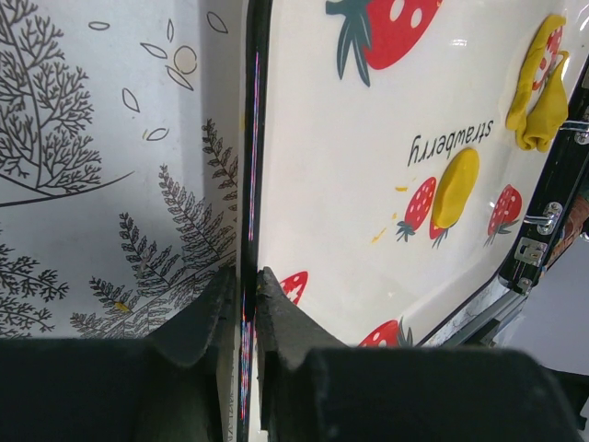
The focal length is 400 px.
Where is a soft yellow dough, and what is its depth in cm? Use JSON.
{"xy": [459, 179], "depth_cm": 26.1}
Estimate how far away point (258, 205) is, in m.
0.14
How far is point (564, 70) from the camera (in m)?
0.32
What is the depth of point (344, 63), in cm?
14.5
